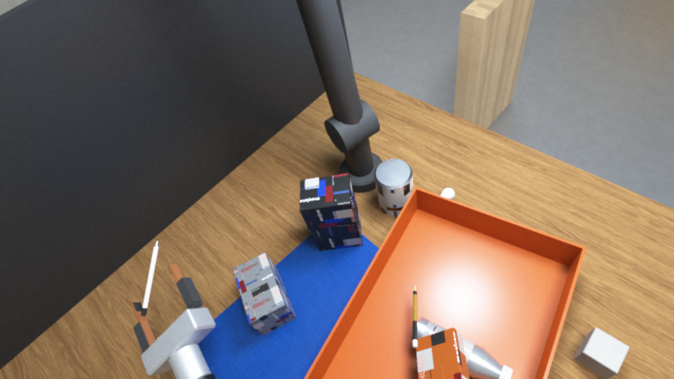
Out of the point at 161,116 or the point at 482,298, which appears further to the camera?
the point at 161,116

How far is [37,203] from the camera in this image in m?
0.679

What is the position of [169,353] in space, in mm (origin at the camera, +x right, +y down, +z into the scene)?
(-241, 236, 556)

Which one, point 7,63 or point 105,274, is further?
point 105,274

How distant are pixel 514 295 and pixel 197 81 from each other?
2.395ft

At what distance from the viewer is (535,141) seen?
1.837 metres

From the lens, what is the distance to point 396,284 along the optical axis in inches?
28.47

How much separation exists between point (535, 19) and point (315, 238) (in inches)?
92.18

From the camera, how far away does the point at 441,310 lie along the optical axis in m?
0.681

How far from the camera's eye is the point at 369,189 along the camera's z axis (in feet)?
2.804

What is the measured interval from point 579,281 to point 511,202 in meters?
0.186

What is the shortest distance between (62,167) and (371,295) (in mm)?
600

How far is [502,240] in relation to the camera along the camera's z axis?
0.730m

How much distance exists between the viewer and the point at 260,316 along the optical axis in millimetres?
663

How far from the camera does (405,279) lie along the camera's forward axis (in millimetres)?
726

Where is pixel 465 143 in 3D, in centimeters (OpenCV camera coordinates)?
(29.6, -10.7, 89.1)

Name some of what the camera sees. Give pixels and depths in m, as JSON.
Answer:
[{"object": "block", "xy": [602, 353], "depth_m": 0.561}, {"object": "box", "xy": [263, 294], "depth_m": 0.686}, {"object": "pencil", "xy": [414, 318], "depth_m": 0.623}]

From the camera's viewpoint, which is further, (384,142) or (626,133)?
(626,133)
